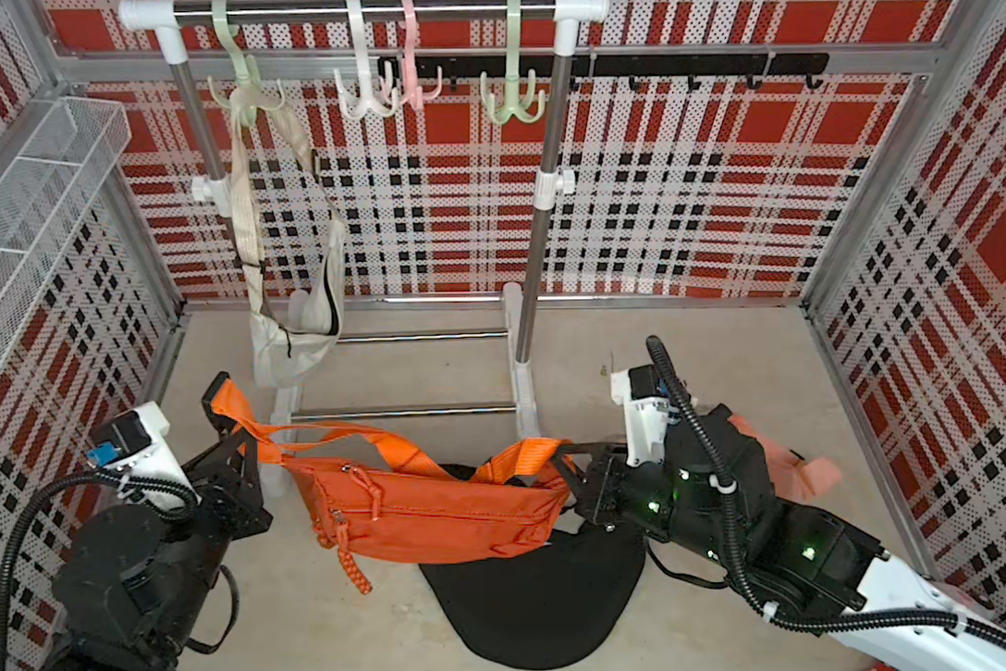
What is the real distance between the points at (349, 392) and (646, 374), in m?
0.62
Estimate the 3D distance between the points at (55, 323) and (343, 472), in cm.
56.8
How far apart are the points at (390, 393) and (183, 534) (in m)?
0.58
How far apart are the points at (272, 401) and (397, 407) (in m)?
0.19
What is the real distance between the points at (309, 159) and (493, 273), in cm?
47.8
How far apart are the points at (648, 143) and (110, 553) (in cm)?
92.0
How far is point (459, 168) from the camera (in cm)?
108.0
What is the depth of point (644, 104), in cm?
98.8
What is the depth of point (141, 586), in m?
0.44
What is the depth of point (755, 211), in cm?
113.8
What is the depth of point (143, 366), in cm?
119.5
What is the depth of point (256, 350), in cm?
89.2
